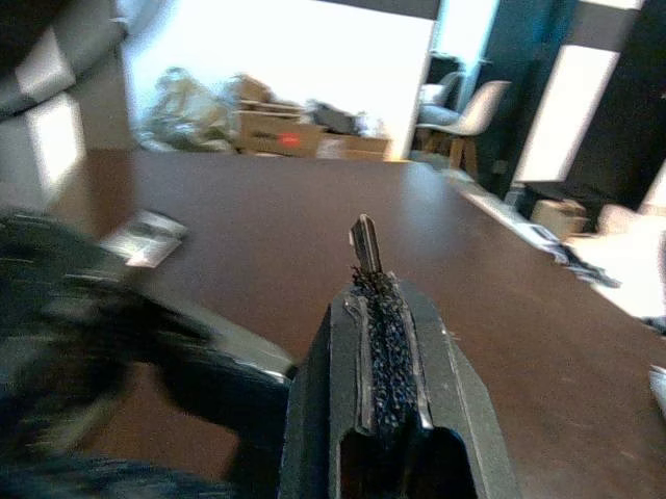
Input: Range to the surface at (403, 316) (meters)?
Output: 0.083 meters
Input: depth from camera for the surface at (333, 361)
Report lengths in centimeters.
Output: 7.3 centimeters
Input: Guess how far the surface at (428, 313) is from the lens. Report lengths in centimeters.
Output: 8.4 centimeters
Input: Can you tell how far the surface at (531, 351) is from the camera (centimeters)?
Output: 38.9 centimeters
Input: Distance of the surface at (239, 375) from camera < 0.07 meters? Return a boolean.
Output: false
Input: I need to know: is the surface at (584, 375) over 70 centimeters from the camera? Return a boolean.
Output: false
